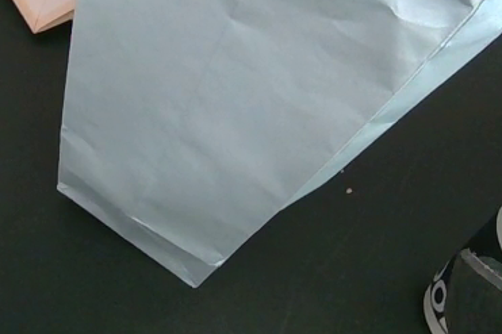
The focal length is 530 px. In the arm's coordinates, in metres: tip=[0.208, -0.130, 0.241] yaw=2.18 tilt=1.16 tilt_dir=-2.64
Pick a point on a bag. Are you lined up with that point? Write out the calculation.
Bag: pixel (274, 2)
Spot straight below the gripper: below the image
Error right in the image ≈ 0.020 m
Error up in the image ≈ 0.088 m
Image right, in the arm's axes = (cos(yaw), sin(yaw)) = (cos(2.18), sin(2.18)) = (-0.572, 0.820)
Image up, in the arm's axes = (-sin(yaw), cos(yaw)) = (-0.820, -0.572)
Move = error right × image right + error up × image up = 0.020 × (-0.572, 0.820) + 0.088 × (-0.820, -0.572) = (-0.084, -0.034) m
Goal = tip + move = (0.208, -0.130) + (-0.084, -0.034) = (0.124, -0.164) m
Length of the move = √((-0.084)² + (-0.034)²) = 0.091 m
Lined up (within 0.02 m)? 0.091 ≥ 0.02, so no
